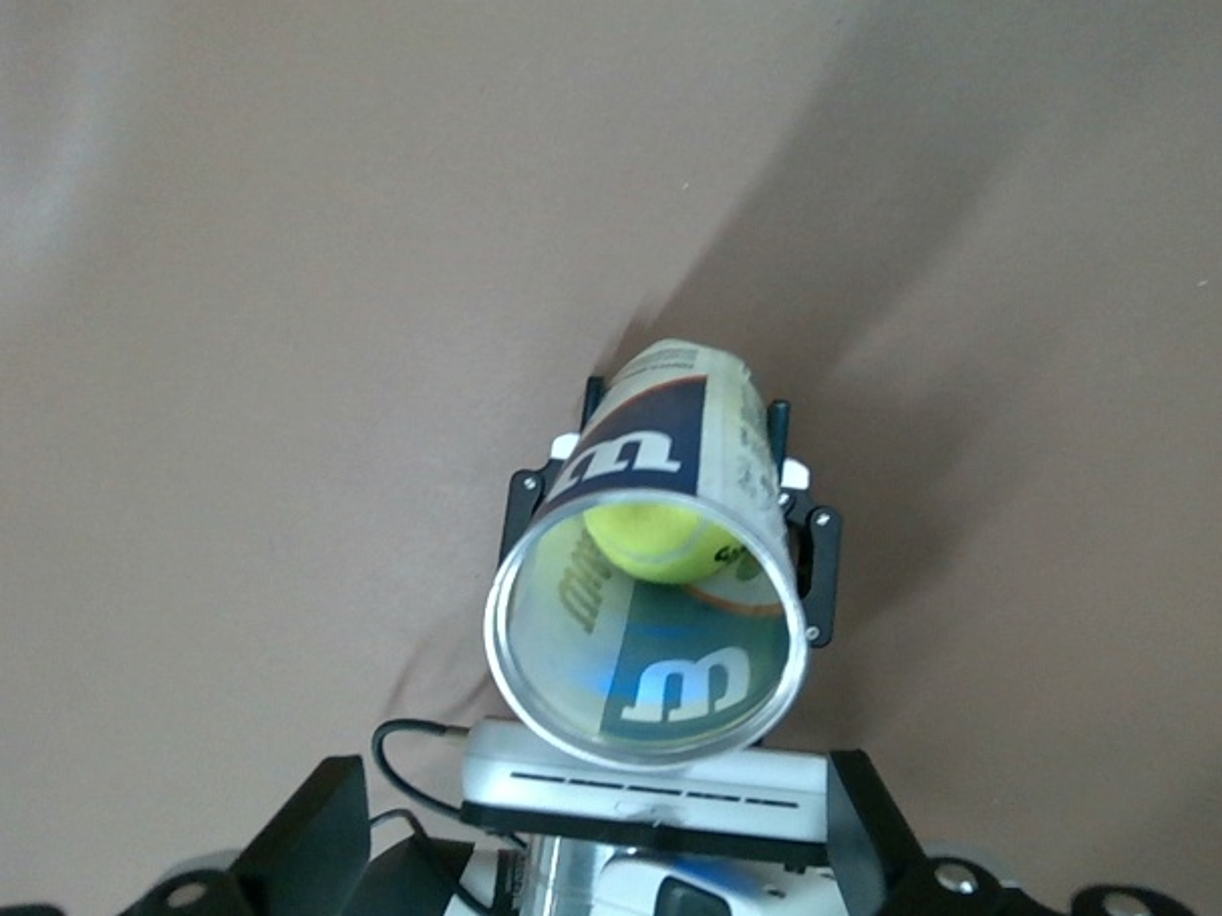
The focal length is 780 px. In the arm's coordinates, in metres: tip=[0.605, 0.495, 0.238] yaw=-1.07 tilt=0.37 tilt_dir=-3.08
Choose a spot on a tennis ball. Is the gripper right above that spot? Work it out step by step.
Tennis ball: pixel (647, 544)
Where the gripper would land: (656, 551)
Error right in the picture ~ -0.003 m
Error up in the picture ~ 0.003 m
Picture right, in the arm's axes = (cos(yaw), sin(yaw)) = (cos(-1.07), sin(-1.07)) = (0.480, -0.877)
Picture up, in the arm's axes = (-sin(yaw), cos(yaw)) = (0.877, 0.480)
Move = error right * picture right + error up * picture up = -0.003 * (0.480, -0.877) + 0.003 * (0.877, 0.480) = (0.001, 0.004) m
New position = tip + move = (0.605, 0.495) + (0.001, 0.004) = (0.606, 0.499) m
Distance to move = sqrt(0.001**2 + 0.004**2) = 0.004 m
Lined up (within 0.02 m)? 0.004 < 0.02, so yes
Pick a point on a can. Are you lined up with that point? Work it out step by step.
Can: pixel (637, 675)
Where the gripper would land: (656, 551)
Error right in the picture ~ -0.001 m
Error up in the picture ~ -0.021 m
Picture right, in the arm's axes = (cos(yaw), sin(yaw)) = (cos(-1.07), sin(-1.07)) = (0.480, -0.877)
Picture up, in the arm's axes = (-sin(yaw), cos(yaw)) = (0.877, 0.480)
Move = error right * picture right + error up * picture up = -0.001 * (0.480, -0.877) + (-0.021) * (0.877, 0.480) = (-0.019, -0.009) m
New position = tip + move = (0.605, 0.495) + (-0.019, -0.009) = (0.586, 0.486) m
Distance to move = sqrt((-0.019)**2 + (-0.009)**2) = 0.021 m
Lined up (within 0.02 m)? 0.021 >= 0.02, so no
